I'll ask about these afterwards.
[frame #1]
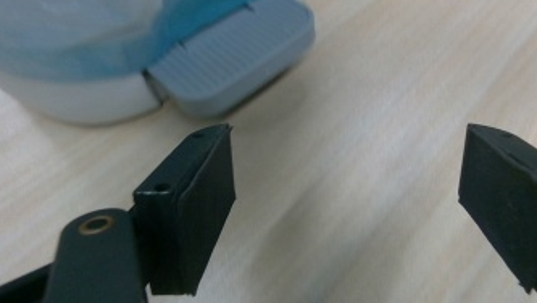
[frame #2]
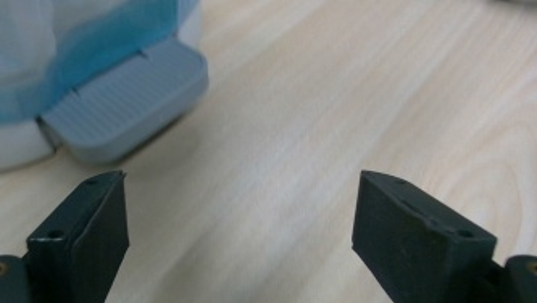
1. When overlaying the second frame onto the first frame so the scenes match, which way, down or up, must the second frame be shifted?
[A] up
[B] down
[A] up
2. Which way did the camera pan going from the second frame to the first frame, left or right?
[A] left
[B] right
[A] left
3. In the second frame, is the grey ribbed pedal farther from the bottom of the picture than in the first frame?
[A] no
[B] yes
[A] no
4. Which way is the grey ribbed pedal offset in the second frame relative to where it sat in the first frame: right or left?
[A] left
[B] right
[A] left
